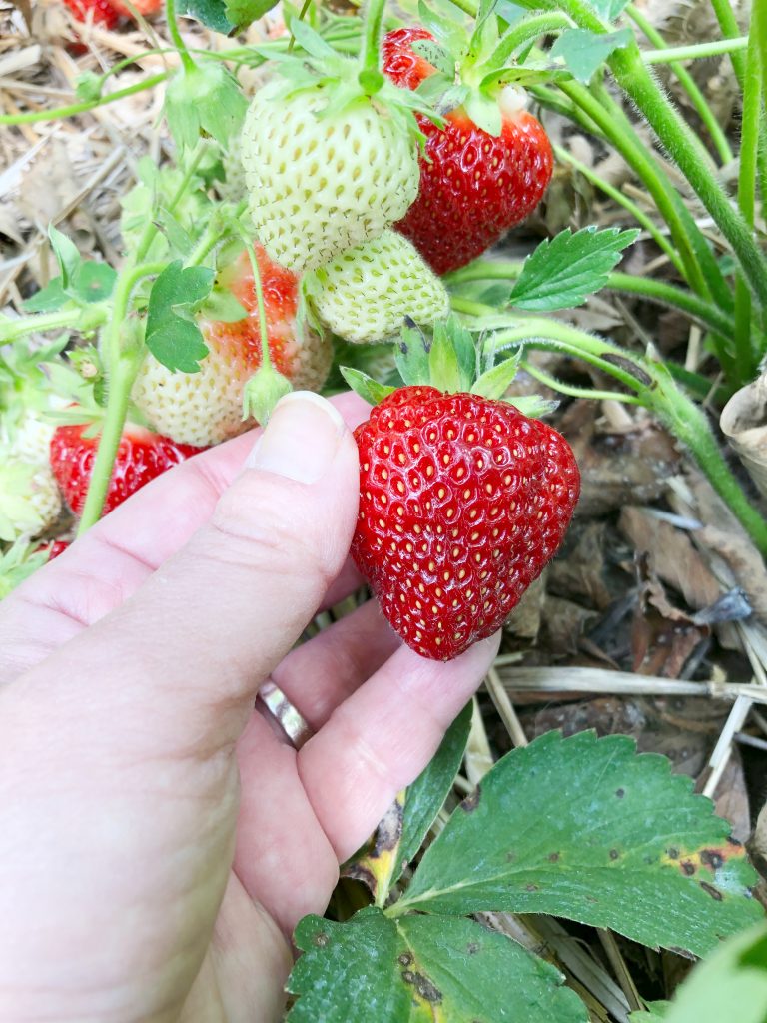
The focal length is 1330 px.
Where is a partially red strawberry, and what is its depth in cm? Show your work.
Location: (455, 494)
Edges: (455, 322), (455, 655)
Size in the image = 655 - 322 = 333 px
Actual size ≈ 5.3 cm
Depth = focal length * actual size / size in the image = 1330 * 5.3 / 333 = 21.2 cm
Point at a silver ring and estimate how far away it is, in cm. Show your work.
Location: (285, 714)
Edges: (263, 684), (305, 741)
Size in the image = sqrt((305 - 263)^2 + (741 - 684)^2) = 71 px
Actual size ≈ 1.4 cm
Depth = focal length * actual size / size in the image = 1330 * 1.4 / 71 = 26.2 cm
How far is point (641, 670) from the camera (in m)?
0.272
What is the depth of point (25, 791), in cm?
18.3
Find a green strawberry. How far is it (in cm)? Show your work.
Location: (328, 155)
Edges: (307, 269), (346, 58)
Size in the image = sqrt((346 - 307)^2 + (269 - 58)^2) = 215 px
Actual size ≈ 3.2 cm
Depth = focal length * actual size / size in the image = 1330 * 3.2 / 215 = 19.8 cm
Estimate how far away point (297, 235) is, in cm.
20.7
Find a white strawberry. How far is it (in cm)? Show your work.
Location: (233, 360)
Edges: (160, 432), (297, 299)
Size in the image = sqrt((297 - 160)^2 + (432 - 299)^2) = 191 px
Actual size ≈ 3.4 cm
Depth = focal length * actual size / size in the image = 1330 * 3.4 / 191 = 23.7 cm
